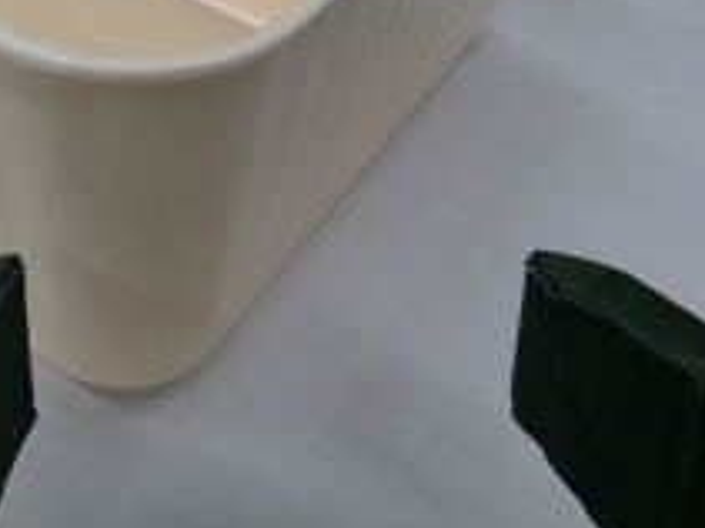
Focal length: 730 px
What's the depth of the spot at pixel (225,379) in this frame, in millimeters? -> The spot at pixel (225,379) sits about 158 millimeters away.
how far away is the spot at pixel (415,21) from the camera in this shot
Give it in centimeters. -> Roughly 15.7 centimeters.
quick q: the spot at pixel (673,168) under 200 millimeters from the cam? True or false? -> False.
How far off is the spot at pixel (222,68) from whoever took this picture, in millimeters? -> Estimated at 78 millimeters.
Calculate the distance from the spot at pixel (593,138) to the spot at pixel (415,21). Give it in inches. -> Best guess: 4.5 inches.
